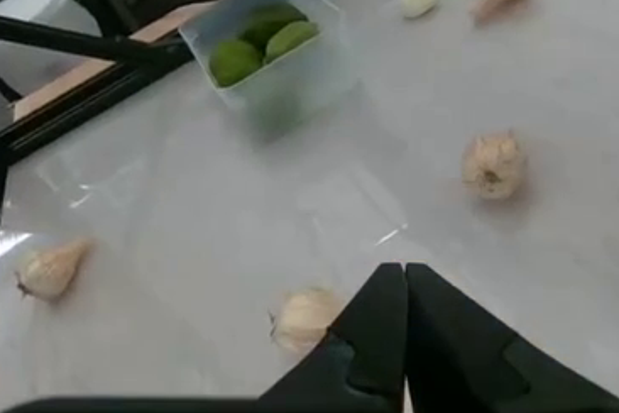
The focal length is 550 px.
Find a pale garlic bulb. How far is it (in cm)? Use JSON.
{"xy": [310, 310], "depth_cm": 30.1}
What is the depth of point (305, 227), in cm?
39.9
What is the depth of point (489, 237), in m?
0.338
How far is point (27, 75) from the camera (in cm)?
201.0
